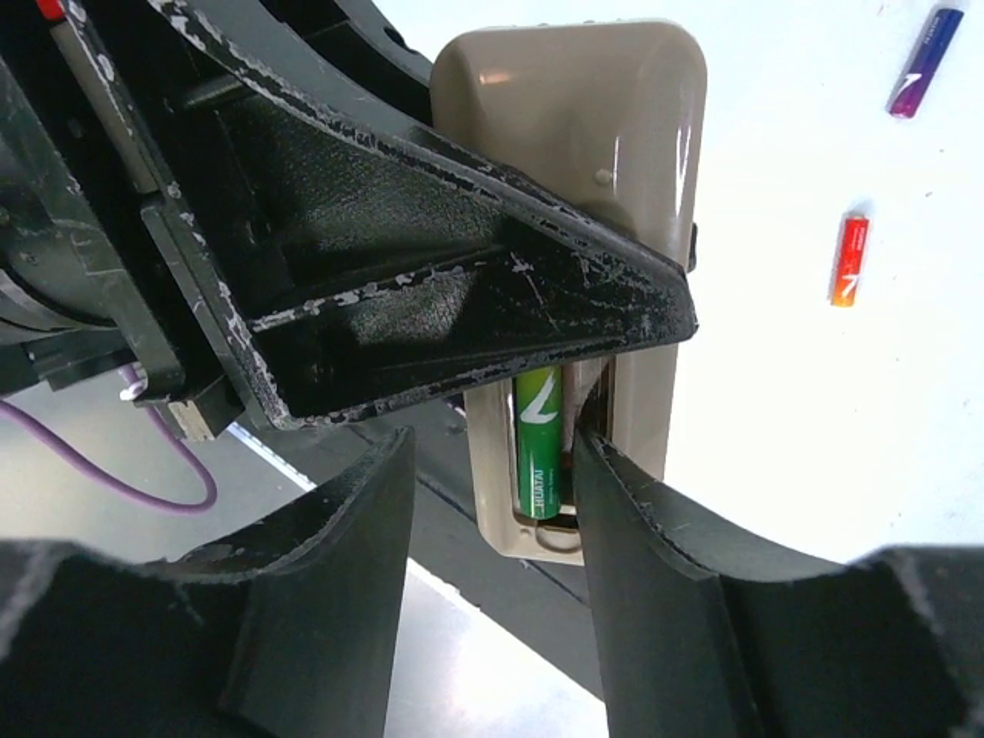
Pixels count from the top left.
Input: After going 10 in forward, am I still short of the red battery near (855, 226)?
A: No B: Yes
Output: A
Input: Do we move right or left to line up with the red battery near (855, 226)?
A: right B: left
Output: A
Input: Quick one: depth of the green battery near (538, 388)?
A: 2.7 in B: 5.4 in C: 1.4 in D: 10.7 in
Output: B
